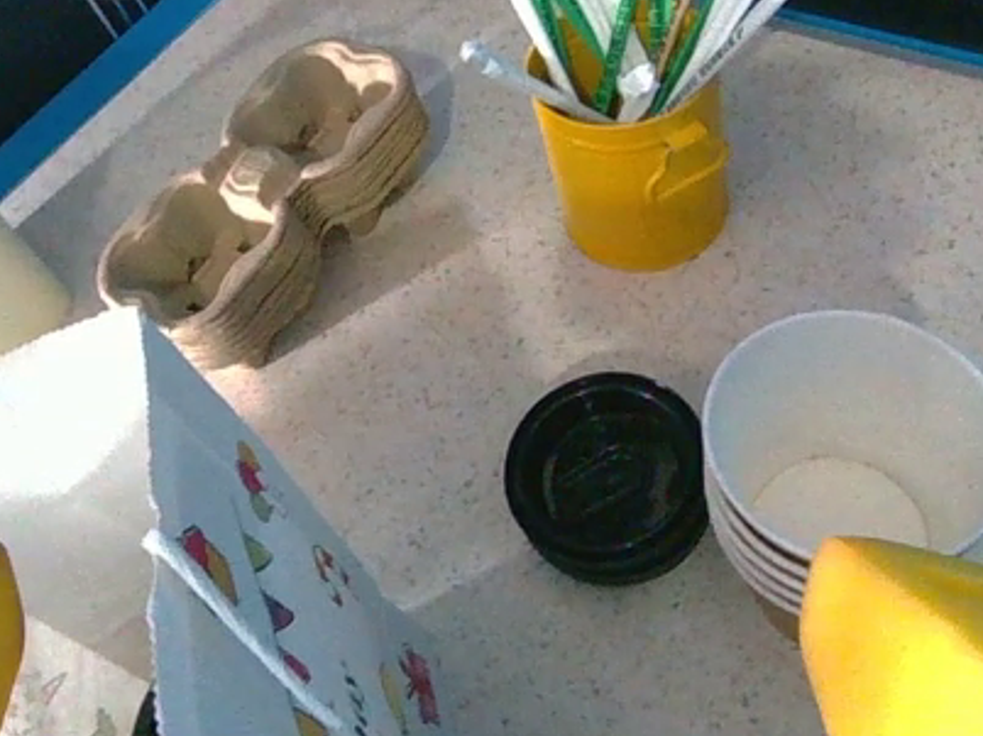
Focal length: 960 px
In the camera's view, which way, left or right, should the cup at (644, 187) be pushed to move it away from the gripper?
right
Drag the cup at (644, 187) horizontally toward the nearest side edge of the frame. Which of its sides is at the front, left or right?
right
